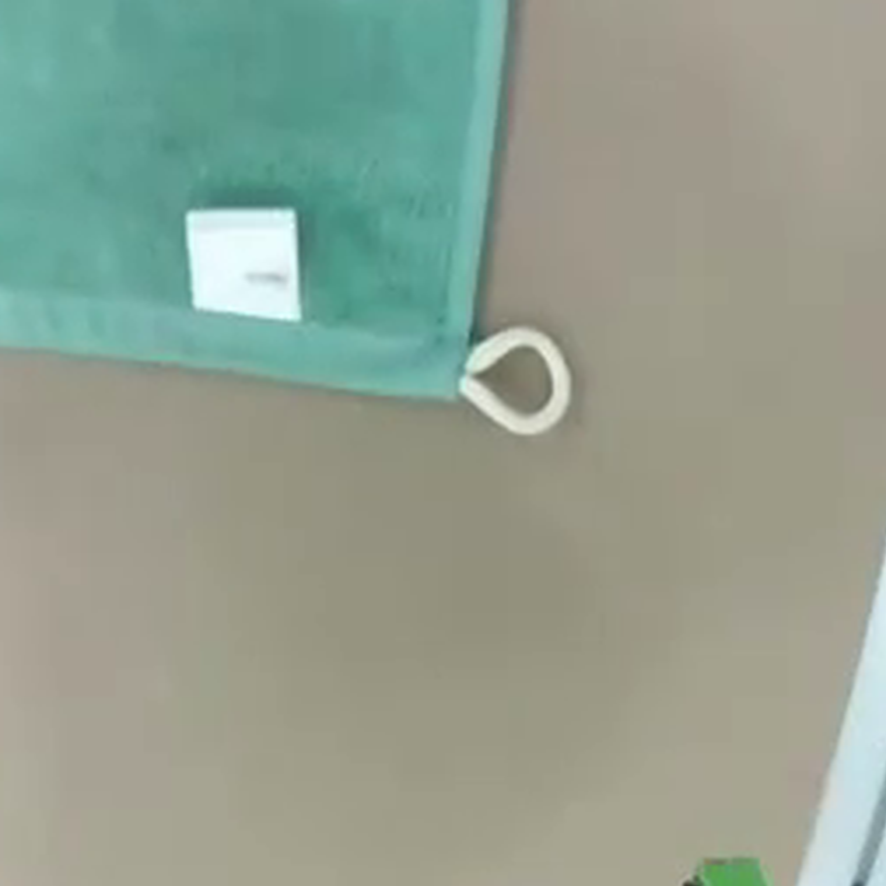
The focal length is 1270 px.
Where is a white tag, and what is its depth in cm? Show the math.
Location: (243, 250)
Endpoints: (190, 266), (295, 266)
Size in the image = 295 - 190 = 105 px
Actual size ≈ 3.2 cm
Depth = focal length · actual size / size in the image = 1270 · 3.2 / 105 = 38.7 cm
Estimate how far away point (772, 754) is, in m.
0.355
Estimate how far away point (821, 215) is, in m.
0.319
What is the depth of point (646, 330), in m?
0.339
